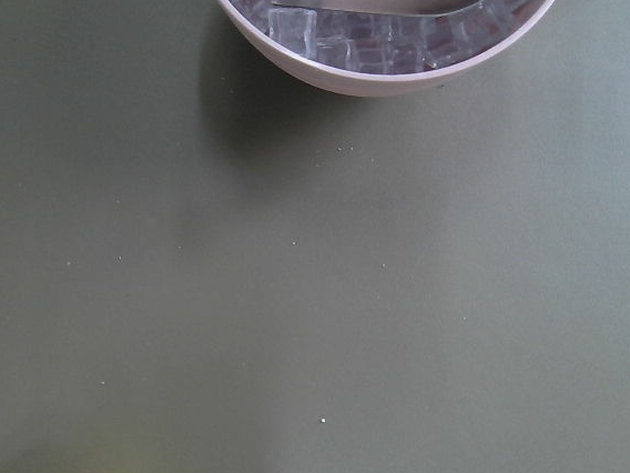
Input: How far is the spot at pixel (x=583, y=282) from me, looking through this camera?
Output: 33.7 centimeters
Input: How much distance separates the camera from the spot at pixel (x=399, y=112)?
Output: 34.4 centimeters
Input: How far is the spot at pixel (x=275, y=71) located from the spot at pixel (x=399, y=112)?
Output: 8.7 centimeters
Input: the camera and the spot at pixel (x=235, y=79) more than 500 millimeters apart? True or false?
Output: false
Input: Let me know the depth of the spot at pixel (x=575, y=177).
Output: 34.4 centimeters
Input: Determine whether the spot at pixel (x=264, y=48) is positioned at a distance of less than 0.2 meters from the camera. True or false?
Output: false
